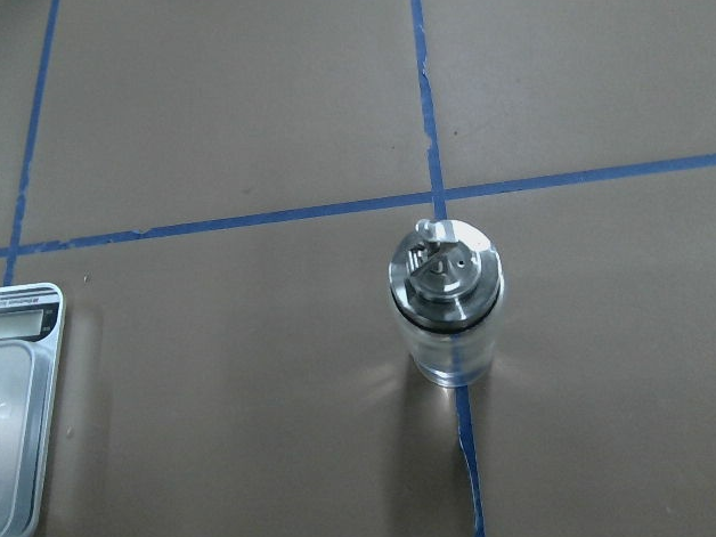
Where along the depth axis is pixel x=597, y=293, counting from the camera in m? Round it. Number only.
0.39

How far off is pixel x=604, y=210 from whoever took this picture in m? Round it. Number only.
0.41

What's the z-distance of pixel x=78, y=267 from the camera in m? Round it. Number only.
0.47

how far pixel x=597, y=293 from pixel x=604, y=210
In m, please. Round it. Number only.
0.07

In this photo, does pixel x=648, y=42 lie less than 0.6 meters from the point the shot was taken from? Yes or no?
Yes

